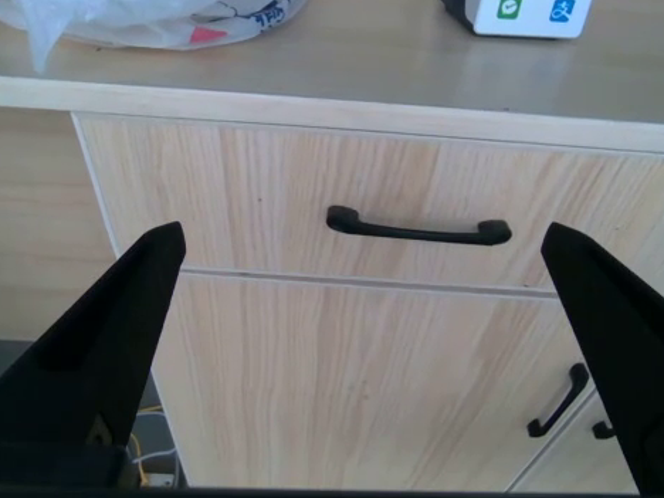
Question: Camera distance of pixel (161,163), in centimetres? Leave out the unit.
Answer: 29.3

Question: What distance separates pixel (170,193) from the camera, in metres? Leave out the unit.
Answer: 0.308

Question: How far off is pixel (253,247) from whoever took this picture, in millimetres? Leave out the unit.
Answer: 341

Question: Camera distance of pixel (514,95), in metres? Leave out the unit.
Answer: 0.292

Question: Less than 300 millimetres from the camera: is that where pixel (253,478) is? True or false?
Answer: False.

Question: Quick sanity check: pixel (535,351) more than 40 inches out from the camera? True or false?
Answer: False.

